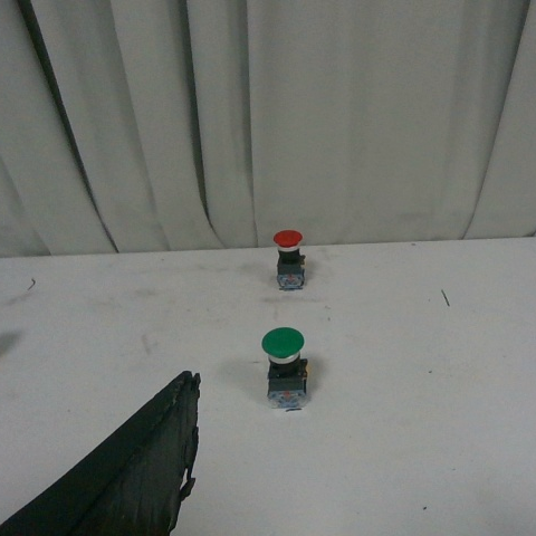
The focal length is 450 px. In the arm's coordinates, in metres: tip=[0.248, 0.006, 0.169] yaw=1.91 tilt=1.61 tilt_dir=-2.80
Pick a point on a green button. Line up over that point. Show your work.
Green button: pixel (285, 363)
Where the gripper would land: below the picture
Error right in the picture ≈ -0.051 m
Error up in the picture ≈ 0.239 m
Picture right, in the arm's axes = (cos(yaw), sin(yaw)) = (cos(1.91), sin(1.91)) = (-0.333, 0.943)
Picture up, in the arm's axes = (-sin(yaw), cos(yaw)) = (-0.943, -0.333)
Move = error right × picture right + error up × picture up = -0.051 × (-0.333, 0.943) + 0.239 × (-0.943, -0.333) = (-0.208, -0.128) m
Goal = tip + move = (0.248, 0.006) + (-0.208, -0.128) = (0.040, -0.122) m
Distance to move = √((-0.208)² + (-0.128)²) = 0.244 m
Lined up before the move (within 0.02 m)? 0.244 ≥ 0.02, so no
